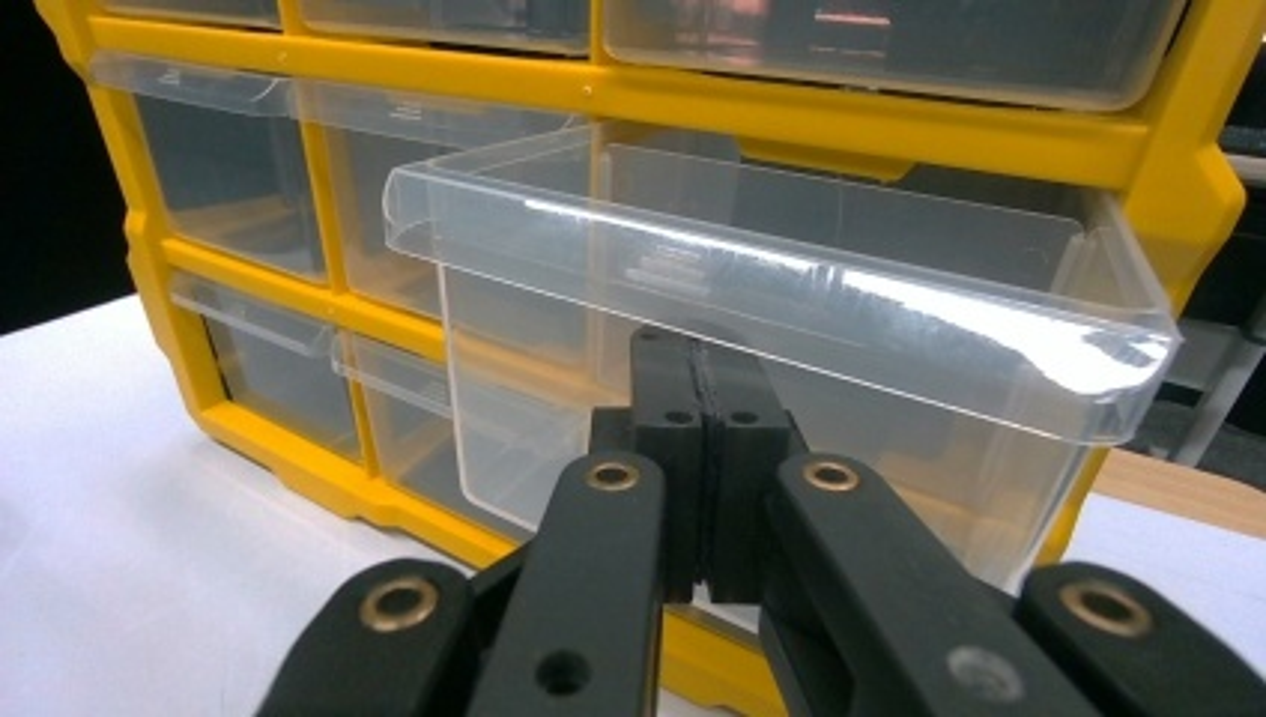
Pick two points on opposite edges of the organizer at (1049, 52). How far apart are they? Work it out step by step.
Actual size ≈ 11.0 cm
Edge pixels: (613, 55), (1160, 55)
Apparent size = 1160 − 613 = 547 px
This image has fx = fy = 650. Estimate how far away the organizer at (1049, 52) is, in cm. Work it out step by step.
Depth = focal length × actual size ÷ apparent size = 650 × 11.0 ÷ 547 = 13.1 cm
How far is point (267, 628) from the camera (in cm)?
26.3
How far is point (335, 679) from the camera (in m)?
0.049
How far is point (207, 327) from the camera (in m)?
0.334
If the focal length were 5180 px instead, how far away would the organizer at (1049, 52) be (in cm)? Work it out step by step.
Depth = focal length × actual size ÷ apparent size = 5180 × 11.0 ÷ 547 = 104.2 cm
